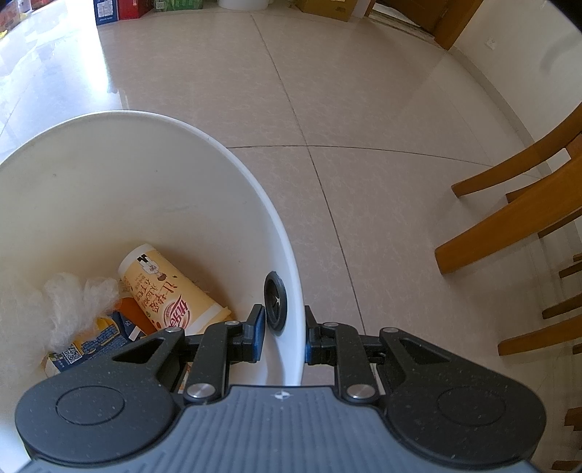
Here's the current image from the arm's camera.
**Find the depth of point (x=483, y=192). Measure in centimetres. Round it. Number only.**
64

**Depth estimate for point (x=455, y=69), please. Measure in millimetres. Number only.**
1128

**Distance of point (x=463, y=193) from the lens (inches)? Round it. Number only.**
22

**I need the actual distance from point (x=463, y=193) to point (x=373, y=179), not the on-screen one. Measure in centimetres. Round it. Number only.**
27

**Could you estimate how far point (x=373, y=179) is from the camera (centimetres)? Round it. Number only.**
52

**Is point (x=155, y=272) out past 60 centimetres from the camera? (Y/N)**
N

